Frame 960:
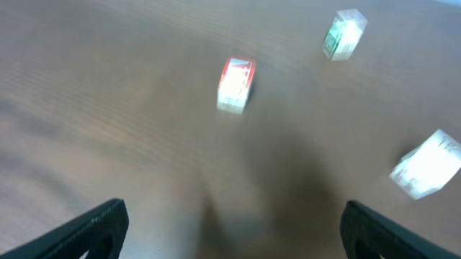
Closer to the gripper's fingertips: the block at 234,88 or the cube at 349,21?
The block.
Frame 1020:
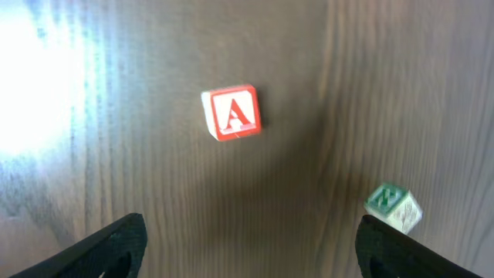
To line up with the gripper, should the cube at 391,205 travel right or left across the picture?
Left.
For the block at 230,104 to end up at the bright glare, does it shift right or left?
Left.
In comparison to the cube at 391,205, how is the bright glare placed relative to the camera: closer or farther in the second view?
Closer.
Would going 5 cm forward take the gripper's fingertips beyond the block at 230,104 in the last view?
Nope.
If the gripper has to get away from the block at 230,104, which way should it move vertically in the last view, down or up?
Down.
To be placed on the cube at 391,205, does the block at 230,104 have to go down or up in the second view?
Down.
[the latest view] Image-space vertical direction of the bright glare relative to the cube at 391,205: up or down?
Up.
